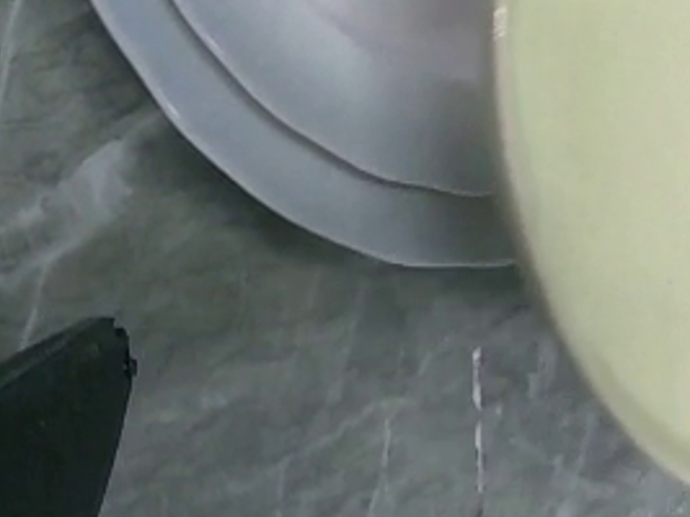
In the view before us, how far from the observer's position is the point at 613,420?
0.20m

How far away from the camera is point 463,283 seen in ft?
0.98

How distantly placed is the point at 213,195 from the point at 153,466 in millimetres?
67

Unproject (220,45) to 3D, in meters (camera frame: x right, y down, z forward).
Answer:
(-0.024, -0.043, 0.206)

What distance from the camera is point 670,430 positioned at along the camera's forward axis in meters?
0.20

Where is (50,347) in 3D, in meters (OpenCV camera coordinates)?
(-0.038, 0.011, 0.135)

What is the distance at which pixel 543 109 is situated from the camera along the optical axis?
0.614ft

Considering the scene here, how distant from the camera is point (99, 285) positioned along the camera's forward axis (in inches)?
9.51

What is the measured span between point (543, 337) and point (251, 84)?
0.15 metres

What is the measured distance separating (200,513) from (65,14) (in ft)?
0.41

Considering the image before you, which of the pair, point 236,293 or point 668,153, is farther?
point 236,293

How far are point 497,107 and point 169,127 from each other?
0.323 feet

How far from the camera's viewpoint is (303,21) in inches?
8.64

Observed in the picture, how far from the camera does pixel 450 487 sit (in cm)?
29.7

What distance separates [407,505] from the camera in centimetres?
29.0

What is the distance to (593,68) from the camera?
19.3 centimetres

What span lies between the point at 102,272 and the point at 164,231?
0.059 feet

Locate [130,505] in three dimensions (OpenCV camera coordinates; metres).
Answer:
(-0.050, 0.058, 0.247)

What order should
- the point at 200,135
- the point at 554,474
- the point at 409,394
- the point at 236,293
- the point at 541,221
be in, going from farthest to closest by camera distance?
the point at 554,474 → the point at 409,394 → the point at 236,293 → the point at 200,135 → the point at 541,221

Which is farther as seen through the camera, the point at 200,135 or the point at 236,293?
the point at 236,293

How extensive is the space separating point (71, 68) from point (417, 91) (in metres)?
0.08

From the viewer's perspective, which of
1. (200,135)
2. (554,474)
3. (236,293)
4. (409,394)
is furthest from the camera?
(554,474)

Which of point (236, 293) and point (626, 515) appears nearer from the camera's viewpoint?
point (236, 293)
